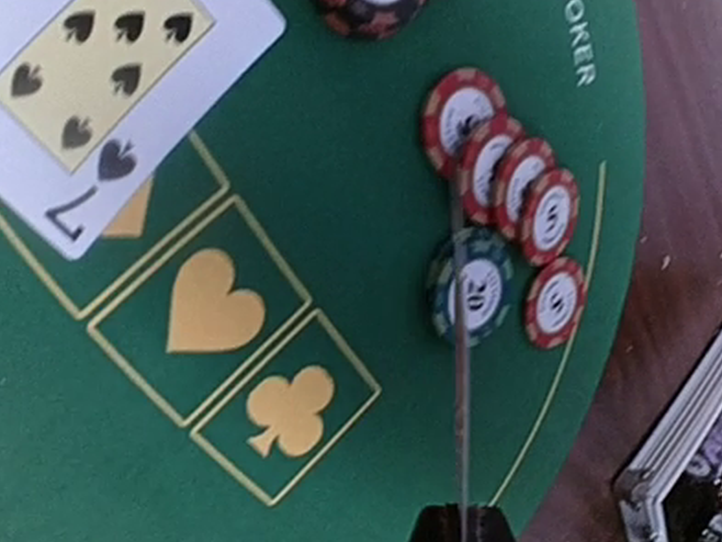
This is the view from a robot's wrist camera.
Operator: Quick one: depth of the point at (x=274, y=19) (centimetres)? No need to be exact. Don't use digits.
Robot: seventeen centimetres
Operator: Quick one: depth of the point at (x=588, y=395) (centimetres)? No need to be exact. Don't use digits.
Robot: twenty-nine centimetres
Operator: camera to the point at (x=226, y=434) longer than camera to the point at (x=686, y=324)?
Robot: no
Operator: Estimate how far the point at (x=274, y=19) lies from the point at (x=226, y=434) in the physical scene. I need it in centimetres. No need to be exact. Don't use digits.
Robot: twelve centimetres
Operator: From the camera, how far is the point at (x=133, y=333) (centimetres)? No need to be exact. Don't use digits.
Robot: sixteen centimetres
